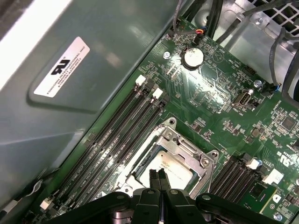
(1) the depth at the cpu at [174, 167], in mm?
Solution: 185 mm
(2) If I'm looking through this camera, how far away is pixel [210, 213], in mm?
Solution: 99 mm
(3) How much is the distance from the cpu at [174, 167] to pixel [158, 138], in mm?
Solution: 33 mm
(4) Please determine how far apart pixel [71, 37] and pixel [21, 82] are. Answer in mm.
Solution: 25 mm
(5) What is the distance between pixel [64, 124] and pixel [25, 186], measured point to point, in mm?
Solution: 75 mm
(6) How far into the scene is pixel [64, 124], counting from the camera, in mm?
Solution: 130 mm
